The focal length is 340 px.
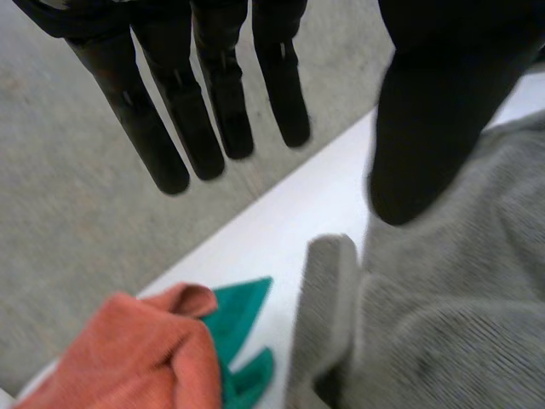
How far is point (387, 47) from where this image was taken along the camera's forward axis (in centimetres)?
87.3

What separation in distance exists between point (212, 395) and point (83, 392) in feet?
0.375

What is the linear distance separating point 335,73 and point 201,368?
0.719 meters

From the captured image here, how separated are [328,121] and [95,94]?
0.492 m

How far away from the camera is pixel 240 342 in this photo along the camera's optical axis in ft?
1.128

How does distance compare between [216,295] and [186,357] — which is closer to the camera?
[186,357]

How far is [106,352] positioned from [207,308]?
121mm

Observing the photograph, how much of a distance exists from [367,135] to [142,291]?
543 mm

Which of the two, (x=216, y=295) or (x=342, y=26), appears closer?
(x=216, y=295)

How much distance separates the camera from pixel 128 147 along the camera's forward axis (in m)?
0.603

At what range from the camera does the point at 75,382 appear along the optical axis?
0.294 m

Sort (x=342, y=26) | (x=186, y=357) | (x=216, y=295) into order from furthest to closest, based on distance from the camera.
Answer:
(x=342, y=26) > (x=216, y=295) > (x=186, y=357)

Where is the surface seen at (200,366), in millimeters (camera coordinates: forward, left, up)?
(265, 58, -127)

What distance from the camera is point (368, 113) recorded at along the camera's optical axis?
853mm

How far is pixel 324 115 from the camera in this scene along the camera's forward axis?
0.791 m

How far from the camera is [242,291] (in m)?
0.418

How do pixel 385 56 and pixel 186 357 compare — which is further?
pixel 385 56

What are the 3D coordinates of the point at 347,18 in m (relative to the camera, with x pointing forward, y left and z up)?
(0.789, -0.177, 0.450)

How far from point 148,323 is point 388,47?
0.882 meters

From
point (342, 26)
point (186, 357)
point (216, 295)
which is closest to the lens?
point (186, 357)

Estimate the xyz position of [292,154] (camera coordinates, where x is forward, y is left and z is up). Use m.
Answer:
(0.763, -0.044, 0.120)

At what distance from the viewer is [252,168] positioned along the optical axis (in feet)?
2.357

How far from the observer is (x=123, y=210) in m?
0.618
